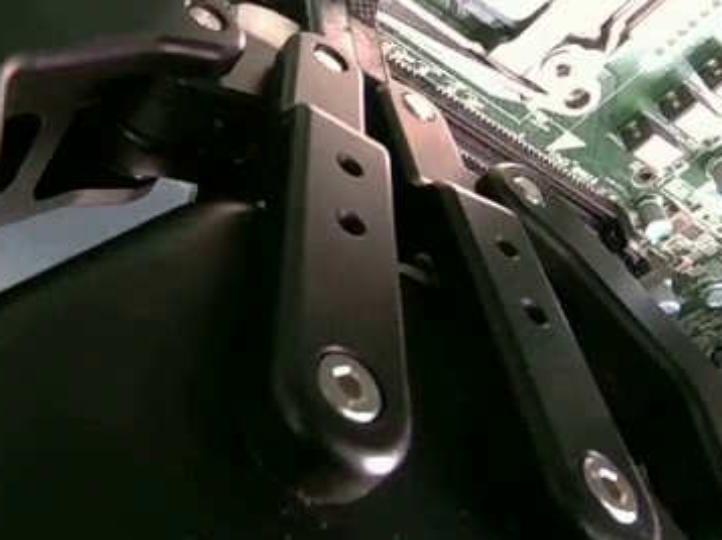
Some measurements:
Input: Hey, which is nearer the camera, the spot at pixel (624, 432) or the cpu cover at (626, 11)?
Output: the spot at pixel (624, 432)
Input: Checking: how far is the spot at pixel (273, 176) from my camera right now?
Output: 9.8 cm
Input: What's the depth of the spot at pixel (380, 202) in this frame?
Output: 9.8 cm
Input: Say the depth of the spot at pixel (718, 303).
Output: 23.3 cm
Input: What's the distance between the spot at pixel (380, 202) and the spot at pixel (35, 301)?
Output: 4.4 cm
